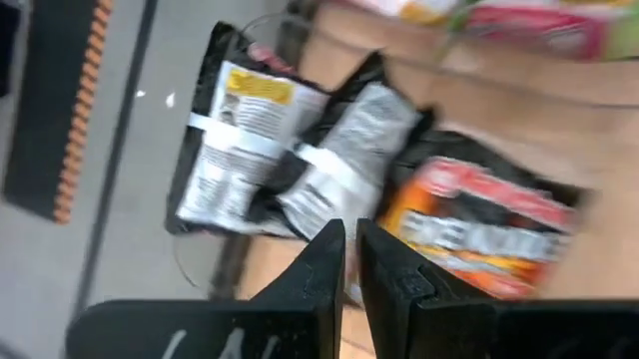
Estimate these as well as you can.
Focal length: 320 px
> Side offset from my fingertips to the packet located at (256, 104), in mm? A rough figure will do. Digits only. Use signs: + is right.
-48
> Looking at this photo, what's the depth of the packet located at (256, 104), in mm? A rough figure will do. Digits only.
185
